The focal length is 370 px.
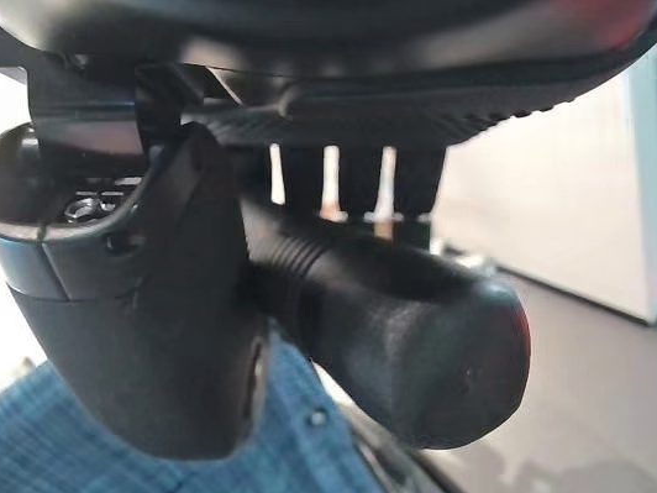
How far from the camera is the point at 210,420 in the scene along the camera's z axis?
74mm

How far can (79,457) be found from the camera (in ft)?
0.362

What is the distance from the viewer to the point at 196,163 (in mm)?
65

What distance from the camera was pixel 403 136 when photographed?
7.9cm

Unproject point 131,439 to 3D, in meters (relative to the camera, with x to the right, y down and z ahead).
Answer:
(-0.040, 0.039, 0.071)

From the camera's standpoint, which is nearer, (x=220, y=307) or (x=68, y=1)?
(x=68, y=1)

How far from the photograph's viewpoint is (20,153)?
55 mm

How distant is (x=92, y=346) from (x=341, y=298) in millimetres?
45

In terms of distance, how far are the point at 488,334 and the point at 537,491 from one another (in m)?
0.816

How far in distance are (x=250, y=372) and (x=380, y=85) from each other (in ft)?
0.215

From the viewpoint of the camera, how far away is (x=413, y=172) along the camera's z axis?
0.124 m

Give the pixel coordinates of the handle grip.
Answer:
[399, 325]

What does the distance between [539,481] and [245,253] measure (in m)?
0.844

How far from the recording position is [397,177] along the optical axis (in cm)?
12.4

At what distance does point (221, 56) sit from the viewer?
0.170ft

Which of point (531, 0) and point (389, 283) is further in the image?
point (389, 283)

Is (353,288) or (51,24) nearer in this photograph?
(51,24)

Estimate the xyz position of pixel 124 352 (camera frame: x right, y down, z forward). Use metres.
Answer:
(-0.034, 0.018, 0.060)
